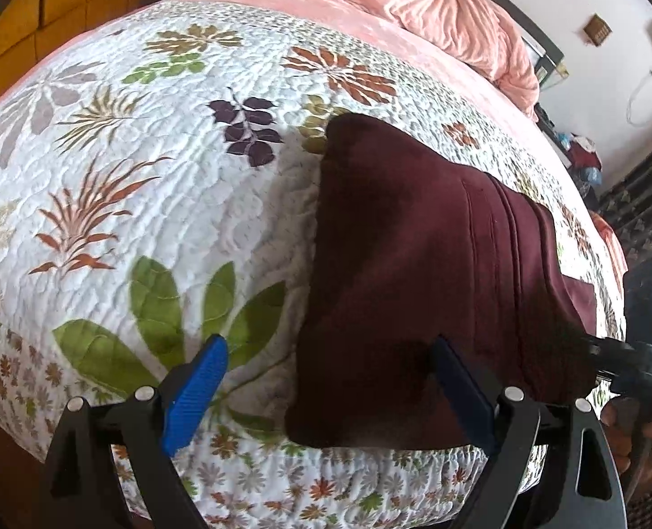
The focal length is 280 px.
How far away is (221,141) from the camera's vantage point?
180mm

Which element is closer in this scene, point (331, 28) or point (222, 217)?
point (222, 217)

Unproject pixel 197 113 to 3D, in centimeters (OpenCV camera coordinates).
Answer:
(-10.4, -12.2, 18.4)

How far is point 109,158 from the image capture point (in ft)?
0.465

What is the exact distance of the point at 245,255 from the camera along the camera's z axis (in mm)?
151

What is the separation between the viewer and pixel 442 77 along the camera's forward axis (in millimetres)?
541

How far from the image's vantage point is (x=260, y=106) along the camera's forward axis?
21.2 centimetres

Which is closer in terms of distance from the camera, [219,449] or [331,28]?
[219,449]

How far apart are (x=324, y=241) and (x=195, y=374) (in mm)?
95

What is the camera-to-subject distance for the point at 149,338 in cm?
11.2

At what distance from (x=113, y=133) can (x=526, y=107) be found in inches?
61.02

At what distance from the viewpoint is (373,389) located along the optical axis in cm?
11.0

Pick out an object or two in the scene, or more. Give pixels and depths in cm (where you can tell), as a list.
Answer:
- flowered quilt (156, 172): 15.2 cm
- pink blanket (441, 18)

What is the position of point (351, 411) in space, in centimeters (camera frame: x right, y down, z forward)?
(1.1, 6.4, 10.8)

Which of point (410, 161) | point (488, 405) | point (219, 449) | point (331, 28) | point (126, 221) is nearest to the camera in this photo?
point (488, 405)

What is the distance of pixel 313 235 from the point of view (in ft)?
0.568

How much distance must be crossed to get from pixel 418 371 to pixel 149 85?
30.7 centimetres
